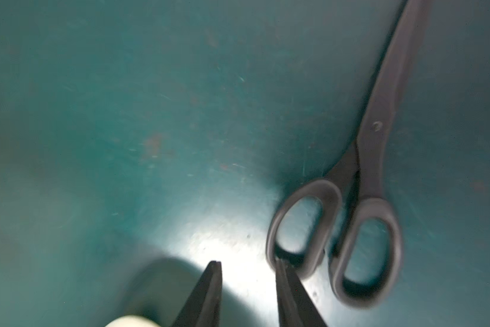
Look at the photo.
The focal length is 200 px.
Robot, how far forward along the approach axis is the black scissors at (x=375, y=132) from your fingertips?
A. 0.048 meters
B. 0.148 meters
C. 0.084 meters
A.
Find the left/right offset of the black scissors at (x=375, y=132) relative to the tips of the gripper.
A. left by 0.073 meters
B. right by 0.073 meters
B.
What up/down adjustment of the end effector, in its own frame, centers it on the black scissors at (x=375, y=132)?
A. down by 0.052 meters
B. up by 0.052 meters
B.
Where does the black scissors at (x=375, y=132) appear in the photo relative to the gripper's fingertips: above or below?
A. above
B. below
A.
